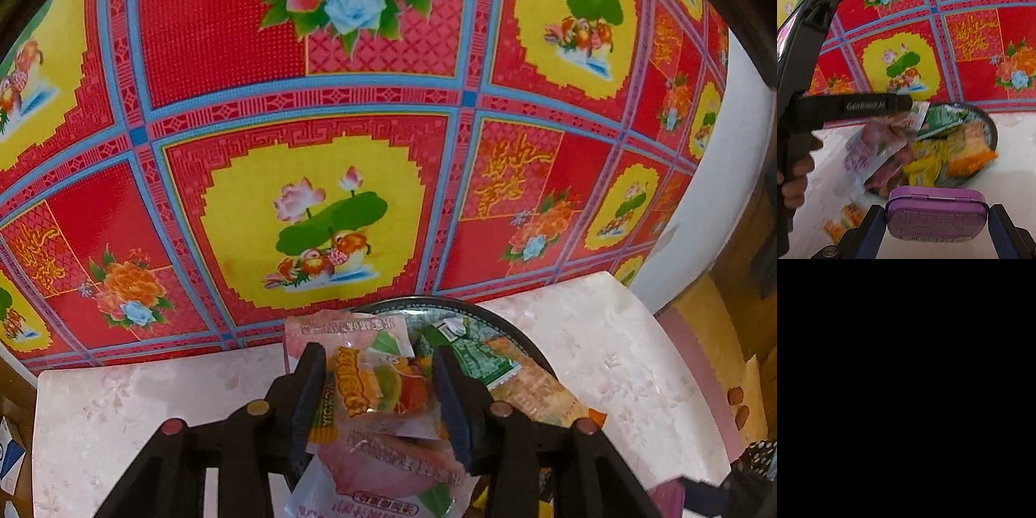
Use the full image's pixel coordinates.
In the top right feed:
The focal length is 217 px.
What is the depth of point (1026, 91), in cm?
27.2
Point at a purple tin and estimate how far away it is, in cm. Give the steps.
Location: (936, 216)
Opposite edges: (886, 212), (987, 217)
Apparent size = √((987 − 886)² + (217 − 212)²) = 101 px
True size ≈ 5.4 cm
Distance = focal length × true size ÷ apparent size = 217 × 5.4 ÷ 101 = 11.6 cm
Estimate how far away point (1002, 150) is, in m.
0.239
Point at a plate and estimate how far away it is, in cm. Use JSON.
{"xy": [992, 130], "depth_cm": 24.5}
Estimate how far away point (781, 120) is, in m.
0.110
